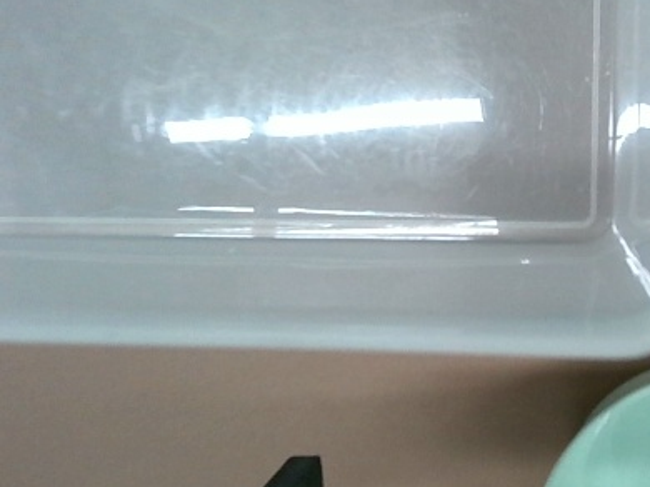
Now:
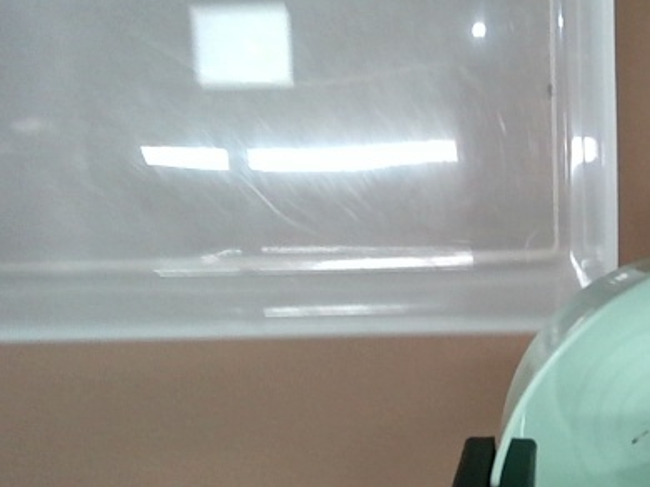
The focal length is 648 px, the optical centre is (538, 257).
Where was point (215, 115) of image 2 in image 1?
[128, 21]
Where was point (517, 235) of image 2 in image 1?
[539, 200]
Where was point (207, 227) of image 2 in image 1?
[120, 176]
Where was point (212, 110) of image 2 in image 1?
[123, 14]
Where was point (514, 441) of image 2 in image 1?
on the gripper
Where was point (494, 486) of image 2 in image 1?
on the gripper
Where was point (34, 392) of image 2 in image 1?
out of view
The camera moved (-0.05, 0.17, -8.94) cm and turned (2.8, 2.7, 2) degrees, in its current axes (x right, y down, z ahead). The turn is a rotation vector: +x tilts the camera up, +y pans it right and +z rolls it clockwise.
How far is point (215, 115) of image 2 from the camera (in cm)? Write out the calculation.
Match in image 1: (128, 21)
Lens distortion: small
Without the rotation = (128, 21) rotated by (-2.8, -2.7, -2) degrees = (83, 65)
Shift in x = 83 - 215 = -132 px
Pixels from centre = 83 - 538 = -455 px
Depth = (focal length * move right - pixels from centre * move ahead) / shift = (648 * (-0.05) - (-455) * (-8.94)) / (-132) = (-32.4 - 4067.7) / (-132) = -4100.1 / (-132) = 31.1 cm
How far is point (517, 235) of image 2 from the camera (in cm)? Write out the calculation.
Match in image 1: (539, 200)
Lens distortion: small
Without the rotation = (539, 200) rotated by (-2.8, -2.7, -2) degrees = (507, 232)
Shift in x = 507 - 517 = -10 px
Pixels from centre = 507 - 538 = -31 px
Depth = (focal length * move right - pixels from centre * move ahead) / shift = (648 * (-0.05) - (-31) * (-8.94)) / (-10) = (-32.4 - 277.14) / (-10) = -309.54 / (-10) = 31.0 cm
